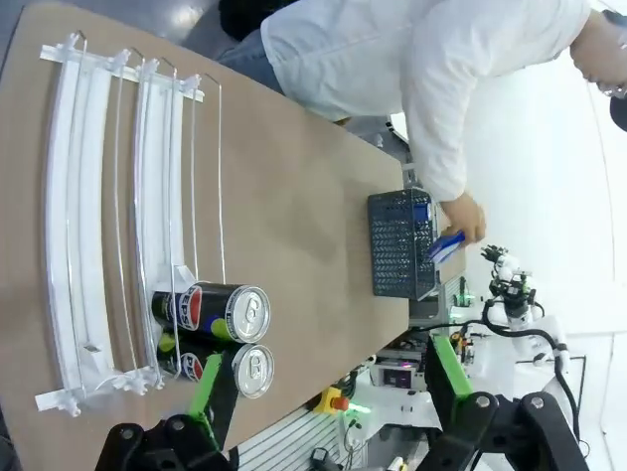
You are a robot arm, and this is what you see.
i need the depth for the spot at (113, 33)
approx. 350 millimeters
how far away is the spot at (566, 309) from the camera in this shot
approx. 3618 millimeters
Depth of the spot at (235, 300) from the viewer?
approx. 325 millimeters
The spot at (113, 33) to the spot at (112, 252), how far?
approx. 272 millimeters
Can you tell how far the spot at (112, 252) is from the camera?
approx. 359 millimeters
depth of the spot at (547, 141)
approx. 3878 millimeters
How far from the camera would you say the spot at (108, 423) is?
approx. 323 millimeters
